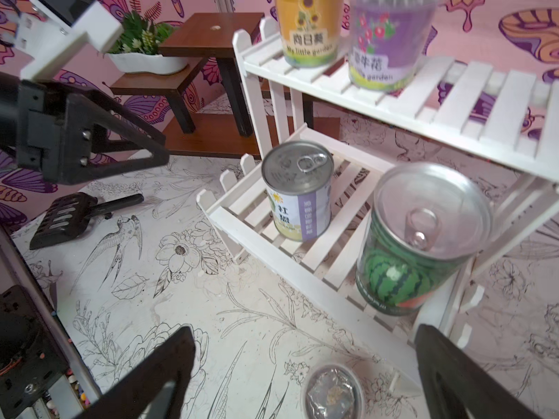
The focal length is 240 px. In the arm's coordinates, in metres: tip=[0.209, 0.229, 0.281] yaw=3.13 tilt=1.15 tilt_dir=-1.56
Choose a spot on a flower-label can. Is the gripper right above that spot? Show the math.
Flower-label can: at (310, 19)
Spot straight below the gripper: (318, 388)
Offset right in the image ≈ 0.005 m, ignoring height (the point only appears left of the landing spot because of the viewpoint)
Offset up in the image ≈ 0.205 m
Image right, in the arm's axes = (cos(yaw), sin(yaw)) = (cos(3.13), sin(3.13)) = (-1.000, 0.012)
Image up, in the arm's axes = (-sin(yaw), cos(yaw)) = (-0.012, -1.000)
Move = offset right · image right + offset up · image up = 0.005 · (-1.000, 0.012) + 0.205 · (-0.012, -1.000) = (-0.007, -0.205) m
Target = tip + move = (0.209, 0.229) + (-0.007, -0.205) = (0.202, 0.024) m
Distance to move = √((-0.007)² + (-0.205)²) = 0.205 m
Lined up (within 0.02 m)? 0.205 ≥ 0.02, so no
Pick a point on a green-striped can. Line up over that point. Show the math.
Green-striped can: at (429, 228)
Spot straight below the gripper: (318, 388)
Offset right in the image ≈ 0.077 m
Offset up in the image ≈ 0.066 m
Image right, in the arm's axes = (cos(yaw), sin(yaw)) = (cos(3.13), sin(3.13)) = (-1.000, 0.012)
Image up, in the arm's axes = (-sin(yaw), cos(yaw)) = (-0.012, -1.000)
Move = offset right · image right + offset up · image up = 0.077 · (-1.000, 0.012) + 0.066 · (-0.012, -1.000) = (-0.078, -0.065) m
Target = tip + move = (0.209, 0.229) + (-0.078, -0.065) = (0.131, 0.164) m
Distance to move = √((-0.078)² + (-0.065)²) = 0.102 m
Lined up already (within 0.02 m)? 0.102 ≥ 0.02, so no
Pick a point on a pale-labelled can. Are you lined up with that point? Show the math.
Pale-labelled can: at (298, 167)
Spot straight below the gripper: (318, 388)
Offset right in the image ≈ -0.013 m
Offset up in the image ≈ 0.162 m
Image right, in the arm's axes = (cos(yaw), sin(yaw)) = (cos(3.13), sin(3.13)) = (-1.000, 0.012)
Image up, in the arm's axes = (-sin(yaw), cos(yaw)) = (-0.012, -1.000)
Move = offset right · image right + offset up · image up = -0.013 · (-1.000, 0.012) + 0.162 · (-0.012, -1.000) = (0.011, -0.162) m
Target = tip + move = (0.209, 0.229) + (0.011, -0.162) = (0.220, 0.067) m
Distance to move = √(0.011² + (-0.162)²) = 0.162 m
Lined up (within 0.02 m)? 0.162 ≥ 0.02, so no
